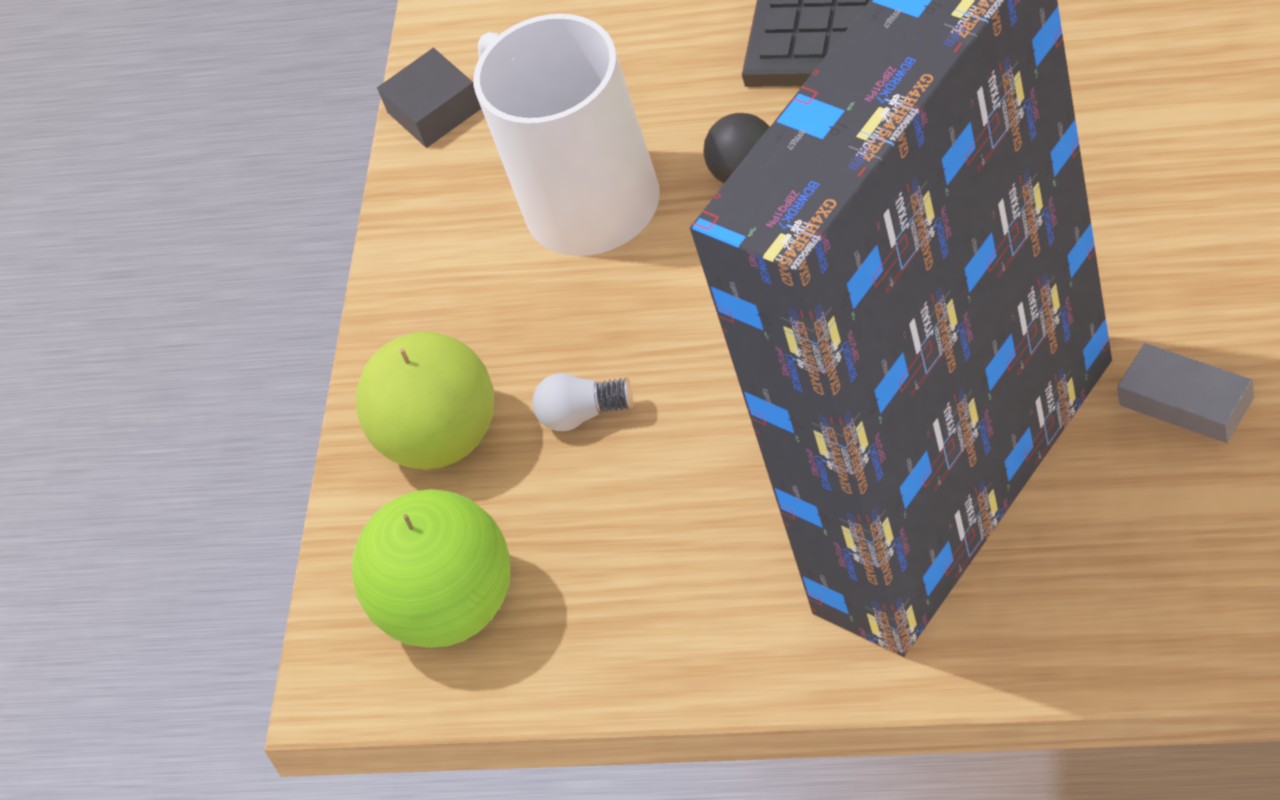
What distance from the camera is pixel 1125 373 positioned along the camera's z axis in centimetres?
144.7

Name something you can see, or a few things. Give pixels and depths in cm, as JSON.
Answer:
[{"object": "mug", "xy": [575, 152], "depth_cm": 152.5}]

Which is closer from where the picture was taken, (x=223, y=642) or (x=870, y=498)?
(x=870, y=498)

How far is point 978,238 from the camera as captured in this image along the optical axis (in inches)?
50.96

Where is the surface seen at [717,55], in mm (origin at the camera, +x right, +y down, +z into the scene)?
(43, -191, 1655)

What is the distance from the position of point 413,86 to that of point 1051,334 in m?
0.438

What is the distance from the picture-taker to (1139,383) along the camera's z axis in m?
1.441

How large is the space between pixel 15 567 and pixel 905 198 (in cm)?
147.1

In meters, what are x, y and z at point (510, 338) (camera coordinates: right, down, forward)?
(-0.068, -0.032, 1.565)

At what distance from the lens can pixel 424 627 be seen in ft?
4.644

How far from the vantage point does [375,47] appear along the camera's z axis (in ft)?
9.221

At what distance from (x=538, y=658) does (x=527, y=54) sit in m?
0.330

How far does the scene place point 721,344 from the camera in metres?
1.532

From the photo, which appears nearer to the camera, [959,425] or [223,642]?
[959,425]

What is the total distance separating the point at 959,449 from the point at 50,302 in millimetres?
1511

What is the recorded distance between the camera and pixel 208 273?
268.4 centimetres

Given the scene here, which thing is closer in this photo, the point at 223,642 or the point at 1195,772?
the point at 1195,772

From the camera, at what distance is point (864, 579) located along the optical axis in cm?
135.5
